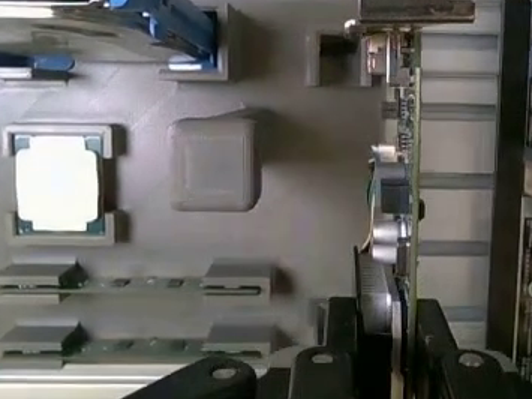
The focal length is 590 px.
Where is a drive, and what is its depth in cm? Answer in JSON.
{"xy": [23, 6], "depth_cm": 17.0}
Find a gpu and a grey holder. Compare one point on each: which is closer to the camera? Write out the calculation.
Gpu: at (394, 191), depth ~ 15.0 cm
Grey holder: at (212, 162), depth ~ 18.5 cm
Compare the depths: 15.0 < 18.5
Answer: gpu
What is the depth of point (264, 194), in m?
0.328
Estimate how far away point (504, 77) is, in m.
0.314
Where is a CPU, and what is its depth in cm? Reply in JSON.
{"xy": [59, 185], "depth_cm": 30.9}
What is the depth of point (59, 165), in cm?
30.8
